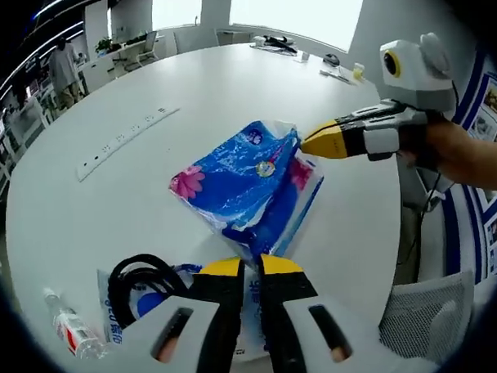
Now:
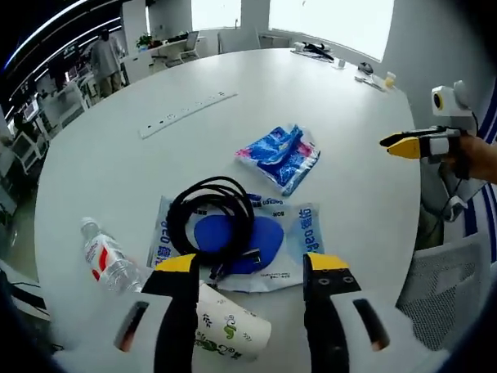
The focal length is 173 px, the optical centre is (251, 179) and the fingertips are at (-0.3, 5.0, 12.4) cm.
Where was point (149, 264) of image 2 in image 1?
[108, 340]
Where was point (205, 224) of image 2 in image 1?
[145, 301]
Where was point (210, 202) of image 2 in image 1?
[145, 278]
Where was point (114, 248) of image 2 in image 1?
[76, 327]
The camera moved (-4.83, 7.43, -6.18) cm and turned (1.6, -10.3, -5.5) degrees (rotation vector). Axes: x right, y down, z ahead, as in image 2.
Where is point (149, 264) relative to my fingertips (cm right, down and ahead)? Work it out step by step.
In image 1: (108, 340)
Lens distortion: too large to triangulate
Depth by eye: about 16.1 cm
Right of the camera: about -12.2 cm
Down from the camera: about 10.2 cm
From the fingertips = (right, down, depth) - fingertips = (-12.2, 10.2, 16.1) - (-0.3, 5.0, 12.4) = (-11.9, 5.2, 3.7) cm
If I closed now, would that point be between the fingertips? no
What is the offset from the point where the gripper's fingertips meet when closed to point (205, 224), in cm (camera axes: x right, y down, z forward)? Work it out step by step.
In image 1: (145, 301)
Lens distortion: too large to triangulate
Depth by eye: about 20.6 cm
Right of the camera: about -5.7 cm
Down from the camera: about 5.7 cm
From the fingertips = (right, down, depth) - fingertips = (-5.7, 5.7, 20.6) - (-0.3, 5.0, 12.4) = (-5.4, 0.7, 8.2) cm
If I closed now, would that point be between the fingertips? no
